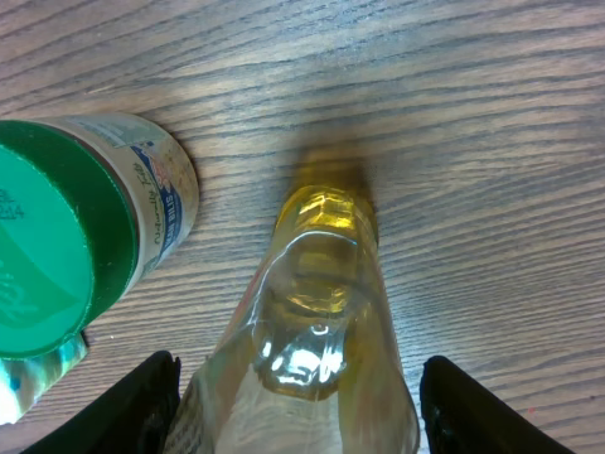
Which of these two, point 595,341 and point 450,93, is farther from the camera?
point 595,341

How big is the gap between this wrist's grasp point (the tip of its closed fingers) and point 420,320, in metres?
0.115

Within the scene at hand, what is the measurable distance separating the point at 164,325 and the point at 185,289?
0.025 meters

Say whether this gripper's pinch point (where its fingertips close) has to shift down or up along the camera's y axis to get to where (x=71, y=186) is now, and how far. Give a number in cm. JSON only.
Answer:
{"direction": "up", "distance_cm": 4.5}

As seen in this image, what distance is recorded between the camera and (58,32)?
6.76 inches

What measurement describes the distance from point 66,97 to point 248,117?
0.082 meters

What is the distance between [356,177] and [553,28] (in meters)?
0.094

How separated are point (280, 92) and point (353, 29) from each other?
3.8 cm

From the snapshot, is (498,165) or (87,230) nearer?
(87,230)

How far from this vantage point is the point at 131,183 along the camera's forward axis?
12.9cm

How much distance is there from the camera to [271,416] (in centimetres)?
6.9

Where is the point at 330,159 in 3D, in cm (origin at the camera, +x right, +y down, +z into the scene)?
(1.2, -2.9, 17.6)

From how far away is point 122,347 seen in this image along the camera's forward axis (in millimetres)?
218

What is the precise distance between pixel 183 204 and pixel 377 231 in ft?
0.272

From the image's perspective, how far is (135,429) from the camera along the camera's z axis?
7.3cm

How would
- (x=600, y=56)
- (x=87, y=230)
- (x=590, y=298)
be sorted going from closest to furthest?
(x=87, y=230) → (x=600, y=56) → (x=590, y=298)

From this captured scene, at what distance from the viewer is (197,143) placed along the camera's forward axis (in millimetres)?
180

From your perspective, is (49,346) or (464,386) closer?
(464,386)

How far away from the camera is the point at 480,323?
0.193 metres

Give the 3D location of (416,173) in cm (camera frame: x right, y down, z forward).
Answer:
(4.9, -2.3, 17.4)

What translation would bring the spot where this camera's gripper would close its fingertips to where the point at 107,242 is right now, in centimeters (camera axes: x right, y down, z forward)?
(-5.6, -3.0, 1.9)

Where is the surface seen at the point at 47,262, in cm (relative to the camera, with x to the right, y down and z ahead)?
(-6.8, 1.0, 11.0)

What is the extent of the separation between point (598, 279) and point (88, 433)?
204 mm

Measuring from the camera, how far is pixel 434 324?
7.70 inches

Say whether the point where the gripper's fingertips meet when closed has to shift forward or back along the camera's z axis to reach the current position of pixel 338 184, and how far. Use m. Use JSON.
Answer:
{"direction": "forward", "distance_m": 0.084}

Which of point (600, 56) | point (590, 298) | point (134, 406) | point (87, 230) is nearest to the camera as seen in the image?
point (134, 406)

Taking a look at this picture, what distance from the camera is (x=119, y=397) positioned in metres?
0.072
